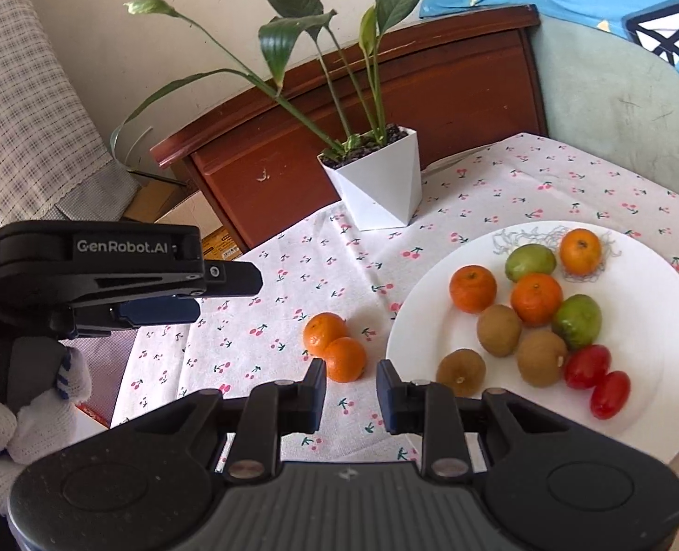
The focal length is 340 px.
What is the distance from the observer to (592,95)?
287mm

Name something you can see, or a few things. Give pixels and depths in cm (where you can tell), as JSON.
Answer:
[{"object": "white plate", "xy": [655, 299]}, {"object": "tall leafy plant", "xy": [380, 187], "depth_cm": 31.3}]

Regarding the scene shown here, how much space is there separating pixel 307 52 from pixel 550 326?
28.46 inches

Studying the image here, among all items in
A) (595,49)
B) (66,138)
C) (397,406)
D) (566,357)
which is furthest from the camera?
(66,138)

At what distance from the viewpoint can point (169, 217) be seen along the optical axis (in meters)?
0.510

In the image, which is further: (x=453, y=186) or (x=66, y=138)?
(x=66, y=138)

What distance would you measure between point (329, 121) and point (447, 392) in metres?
0.339

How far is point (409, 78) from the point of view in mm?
343

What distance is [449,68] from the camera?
34.1cm

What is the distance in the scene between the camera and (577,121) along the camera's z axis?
1.113 ft

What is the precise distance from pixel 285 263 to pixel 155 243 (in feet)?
0.874

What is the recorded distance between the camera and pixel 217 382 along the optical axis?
0.883ft

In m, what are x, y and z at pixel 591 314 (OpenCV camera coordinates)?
(0.133, 0.020, 0.147)

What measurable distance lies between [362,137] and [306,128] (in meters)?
0.079

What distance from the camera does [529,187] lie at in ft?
0.988

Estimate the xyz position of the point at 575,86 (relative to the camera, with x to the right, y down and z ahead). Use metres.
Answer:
(0.290, -0.238, 0.306)

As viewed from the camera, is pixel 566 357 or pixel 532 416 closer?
pixel 532 416

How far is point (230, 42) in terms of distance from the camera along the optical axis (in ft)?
1.961
